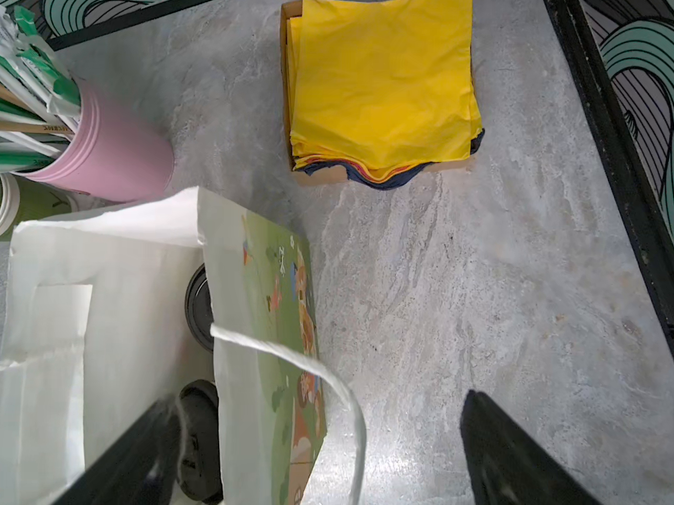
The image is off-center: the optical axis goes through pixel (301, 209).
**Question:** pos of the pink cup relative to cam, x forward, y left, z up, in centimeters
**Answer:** (38.6, 22.3, 5.0)

